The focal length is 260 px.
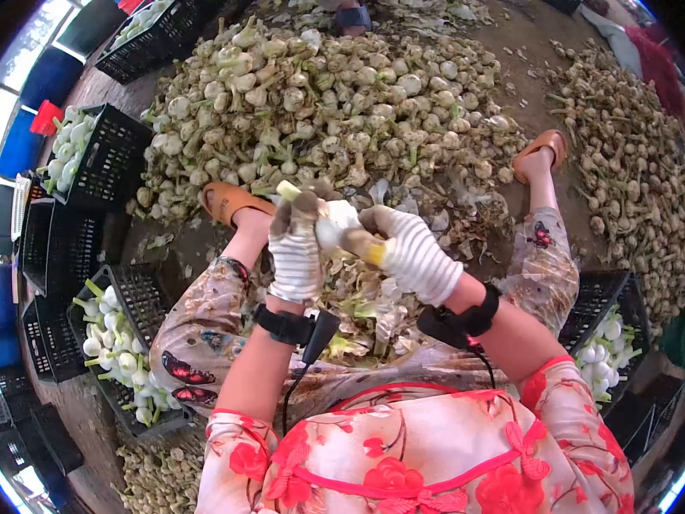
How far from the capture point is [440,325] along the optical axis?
0.918ft

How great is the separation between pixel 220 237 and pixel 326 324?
519 millimetres

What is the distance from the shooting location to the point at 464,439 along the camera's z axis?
16.0 centimetres

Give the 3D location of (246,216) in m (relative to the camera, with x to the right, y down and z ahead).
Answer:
(-0.225, -0.096, 0.589)

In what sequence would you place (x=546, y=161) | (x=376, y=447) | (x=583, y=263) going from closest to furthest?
(x=376, y=447) → (x=546, y=161) → (x=583, y=263)

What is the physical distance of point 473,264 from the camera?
62.2cm

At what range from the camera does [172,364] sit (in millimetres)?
312

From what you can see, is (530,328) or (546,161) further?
(546,161)

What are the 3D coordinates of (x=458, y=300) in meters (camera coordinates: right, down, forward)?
(0.118, 0.042, 0.246)

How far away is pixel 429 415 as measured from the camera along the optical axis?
0.650 feet

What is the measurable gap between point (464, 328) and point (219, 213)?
60.2 cm

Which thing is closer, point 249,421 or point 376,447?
point 376,447

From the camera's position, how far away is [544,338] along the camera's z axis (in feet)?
0.754

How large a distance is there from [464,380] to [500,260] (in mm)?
425

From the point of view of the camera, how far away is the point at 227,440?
0.700ft

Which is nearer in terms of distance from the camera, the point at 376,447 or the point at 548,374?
the point at 376,447

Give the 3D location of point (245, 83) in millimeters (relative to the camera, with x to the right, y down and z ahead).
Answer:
(-216, -394, 470)

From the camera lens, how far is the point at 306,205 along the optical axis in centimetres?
26.5

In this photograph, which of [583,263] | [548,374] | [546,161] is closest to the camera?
[548,374]

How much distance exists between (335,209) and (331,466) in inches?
9.96

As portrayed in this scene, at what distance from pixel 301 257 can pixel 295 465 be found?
20.4cm

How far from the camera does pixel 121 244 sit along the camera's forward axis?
2.216 feet

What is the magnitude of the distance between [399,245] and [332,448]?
0.645ft
